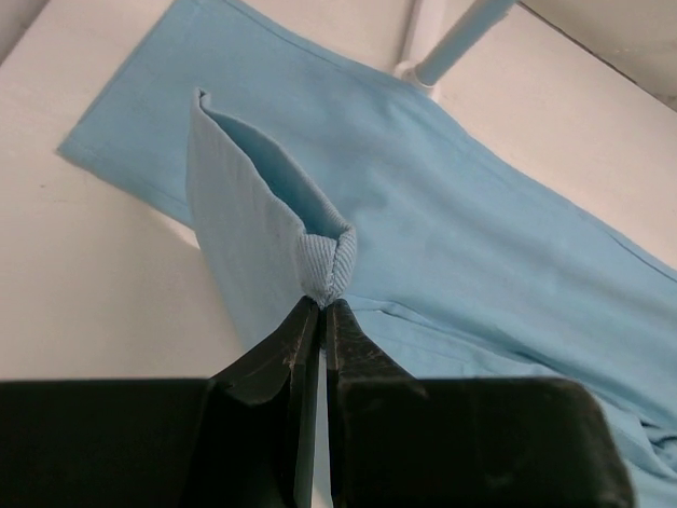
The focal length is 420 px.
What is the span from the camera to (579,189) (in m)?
0.50

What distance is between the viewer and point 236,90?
393mm

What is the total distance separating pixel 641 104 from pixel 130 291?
0.67 m

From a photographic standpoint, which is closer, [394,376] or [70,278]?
[394,376]

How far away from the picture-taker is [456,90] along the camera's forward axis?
47.6 centimetres

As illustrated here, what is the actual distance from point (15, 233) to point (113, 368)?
0.420 feet

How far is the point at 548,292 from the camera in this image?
0.45 meters

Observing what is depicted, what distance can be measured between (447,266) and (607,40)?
0.41 m

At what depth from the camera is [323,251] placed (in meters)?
0.14

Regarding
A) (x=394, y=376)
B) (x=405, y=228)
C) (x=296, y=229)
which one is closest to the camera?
(x=394, y=376)

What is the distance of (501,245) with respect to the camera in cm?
44.7

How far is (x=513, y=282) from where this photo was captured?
17.31 inches

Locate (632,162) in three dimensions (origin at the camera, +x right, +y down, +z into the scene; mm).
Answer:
(381, -119, 540)

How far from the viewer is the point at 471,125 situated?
47.3 cm

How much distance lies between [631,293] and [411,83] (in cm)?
35.5

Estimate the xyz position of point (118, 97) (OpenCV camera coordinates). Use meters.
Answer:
(-0.190, -0.134, 0.362)

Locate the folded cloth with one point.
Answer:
[264,210]
